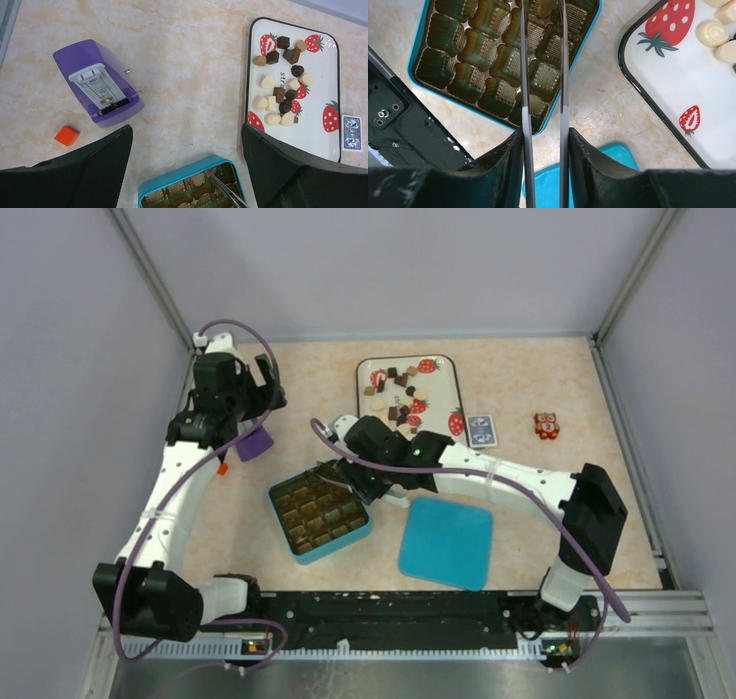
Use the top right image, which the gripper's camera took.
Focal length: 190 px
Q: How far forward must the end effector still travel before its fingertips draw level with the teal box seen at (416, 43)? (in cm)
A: 11.7 centimeters
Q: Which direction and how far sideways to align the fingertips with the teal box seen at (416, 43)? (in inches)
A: Left by 6.2 inches
